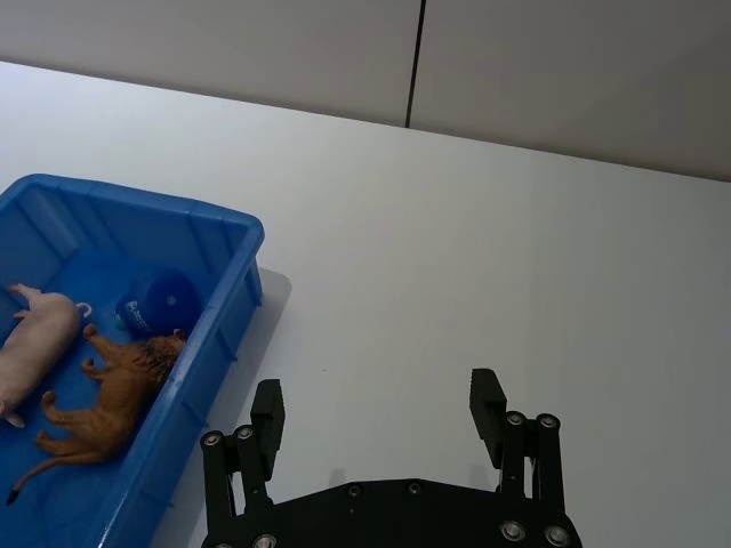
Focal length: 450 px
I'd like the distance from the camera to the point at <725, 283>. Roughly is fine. 364 millimetres
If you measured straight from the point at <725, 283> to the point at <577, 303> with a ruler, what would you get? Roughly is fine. 131 millimetres
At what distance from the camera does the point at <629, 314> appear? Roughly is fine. 344 millimetres
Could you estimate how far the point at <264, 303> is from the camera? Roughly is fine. 341 millimetres
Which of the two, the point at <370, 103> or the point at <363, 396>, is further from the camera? the point at <370, 103>
